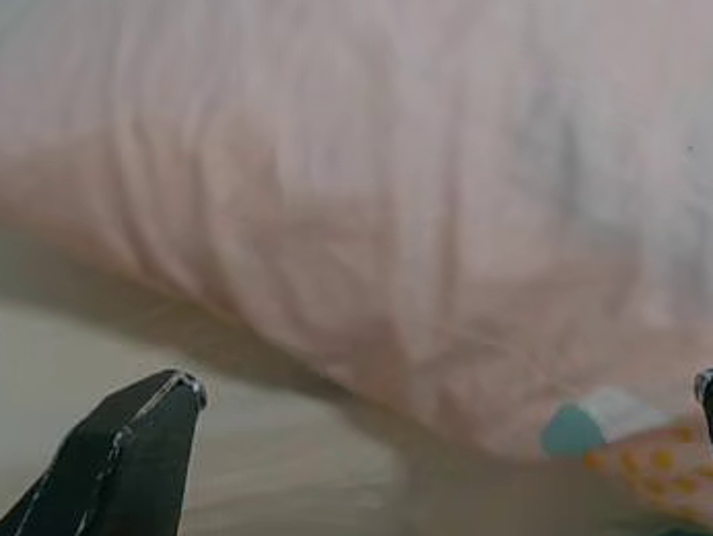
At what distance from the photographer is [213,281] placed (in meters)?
0.299

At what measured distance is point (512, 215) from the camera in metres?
0.261

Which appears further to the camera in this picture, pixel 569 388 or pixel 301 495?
pixel 301 495

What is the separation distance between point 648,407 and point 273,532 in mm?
232

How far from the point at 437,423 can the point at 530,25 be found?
144 mm

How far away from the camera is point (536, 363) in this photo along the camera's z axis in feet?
0.901

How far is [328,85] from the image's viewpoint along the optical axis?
0.880ft

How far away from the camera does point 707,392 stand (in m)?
0.110

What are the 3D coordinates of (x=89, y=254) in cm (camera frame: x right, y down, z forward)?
(-9.7, -0.4, 31.3)

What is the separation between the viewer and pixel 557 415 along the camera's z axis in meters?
0.281

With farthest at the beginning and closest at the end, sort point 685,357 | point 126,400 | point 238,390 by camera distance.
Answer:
point 238,390
point 685,357
point 126,400

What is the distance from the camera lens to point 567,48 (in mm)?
267

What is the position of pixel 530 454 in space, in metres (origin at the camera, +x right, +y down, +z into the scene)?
(0.062, 0.067, 0.296)

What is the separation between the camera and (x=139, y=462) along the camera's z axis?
0.289 ft

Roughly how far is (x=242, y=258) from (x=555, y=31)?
0.409 ft

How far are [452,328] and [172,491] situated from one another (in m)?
0.182

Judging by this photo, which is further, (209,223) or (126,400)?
(209,223)

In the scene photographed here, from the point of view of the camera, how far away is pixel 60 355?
372mm

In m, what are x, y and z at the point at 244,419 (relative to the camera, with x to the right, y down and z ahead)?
(-0.047, 0.064, 0.356)

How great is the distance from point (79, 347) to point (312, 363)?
0.115 meters

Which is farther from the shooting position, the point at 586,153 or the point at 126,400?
the point at 586,153

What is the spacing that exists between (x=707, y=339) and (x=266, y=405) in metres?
0.182

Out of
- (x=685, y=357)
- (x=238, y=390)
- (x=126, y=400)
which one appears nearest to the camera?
(x=126, y=400)
